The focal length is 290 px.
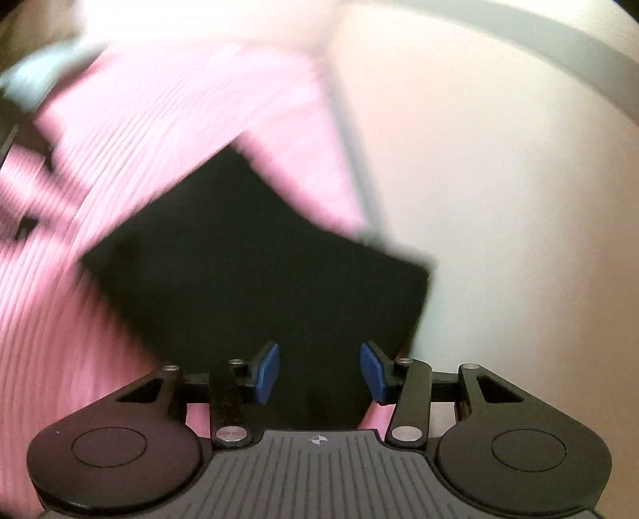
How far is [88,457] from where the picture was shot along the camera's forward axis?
3.8 centimetres

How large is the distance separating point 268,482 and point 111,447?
1.34 inches

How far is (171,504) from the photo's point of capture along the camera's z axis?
3.5cm

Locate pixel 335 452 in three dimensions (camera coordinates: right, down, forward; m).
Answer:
(0.005, 0.035, 0.052)

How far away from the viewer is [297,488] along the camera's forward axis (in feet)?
0.14

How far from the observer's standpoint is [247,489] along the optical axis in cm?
4.1

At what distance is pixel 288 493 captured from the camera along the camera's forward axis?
1.61 inches

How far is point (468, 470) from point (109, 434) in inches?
2.94

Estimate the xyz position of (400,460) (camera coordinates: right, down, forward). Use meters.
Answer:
(0.017, 0.036, 0.048)

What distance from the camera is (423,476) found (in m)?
0.04

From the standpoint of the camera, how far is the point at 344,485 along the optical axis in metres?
0.04

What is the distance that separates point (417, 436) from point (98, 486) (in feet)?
0.21

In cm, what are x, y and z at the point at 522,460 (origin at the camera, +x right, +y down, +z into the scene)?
(4.2, 3.7, 4.0)

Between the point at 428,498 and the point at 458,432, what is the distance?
21 millimetres

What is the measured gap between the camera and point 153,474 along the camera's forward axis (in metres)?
0.04

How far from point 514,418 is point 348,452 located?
42mm

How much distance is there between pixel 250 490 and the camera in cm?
4.1
